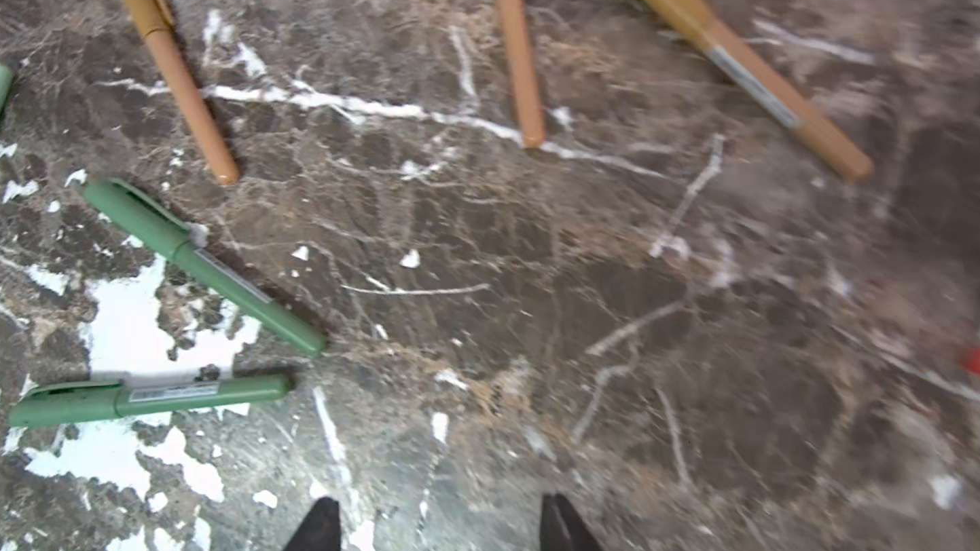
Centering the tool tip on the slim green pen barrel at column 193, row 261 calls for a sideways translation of 0.11 m left.
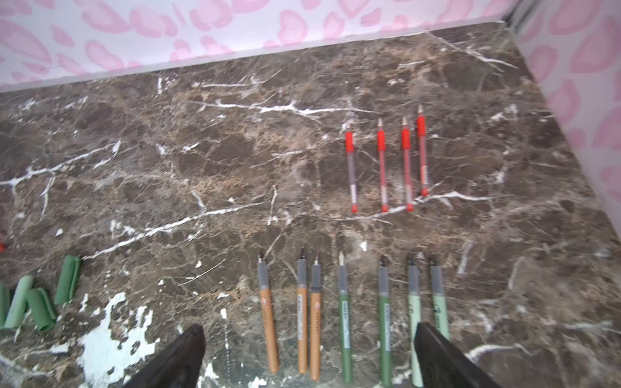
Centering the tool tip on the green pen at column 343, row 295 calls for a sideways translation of 0.04 m right.
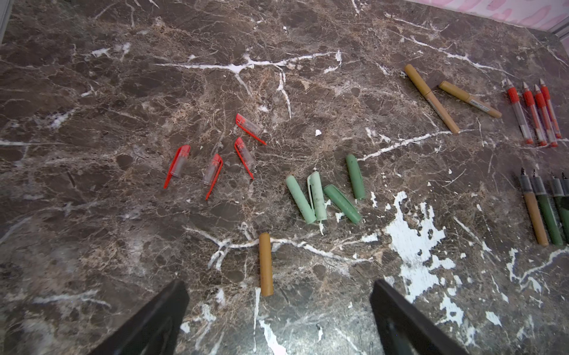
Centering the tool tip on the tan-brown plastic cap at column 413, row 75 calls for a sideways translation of 0.24 m right.
